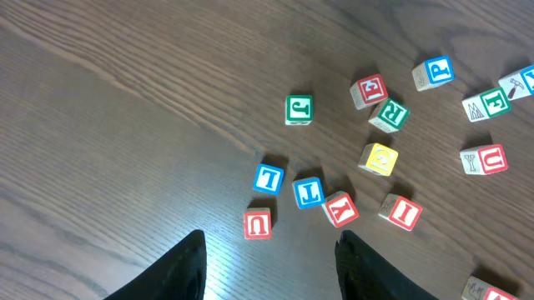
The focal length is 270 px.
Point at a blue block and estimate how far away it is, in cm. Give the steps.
Location: (269, 174)
Opposite edges: (255, 176), (281, 182)
Size in pixels = √((281 - 255)² + (182 - 176)²) = 27 px
Physical size ≈ 3.0 cm
Depth = focal length × physical size / size in pixels = 270 × 3.0 / 27 = 30.0 cm
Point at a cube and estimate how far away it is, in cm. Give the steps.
Location: (432, 73)
Opposite edges: (428, 60), (437, 86)
Size in pixels = √((437 - 428)² + (86 - 60)²) = 28 px
Physical size ≈ 3.3 cm
Depth = focal length × physical size / size in pixels = 270 × 3.3 / 28 = 31.8 cm
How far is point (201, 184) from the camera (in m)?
0.34
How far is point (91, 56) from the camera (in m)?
0.35
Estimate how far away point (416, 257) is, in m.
0.33
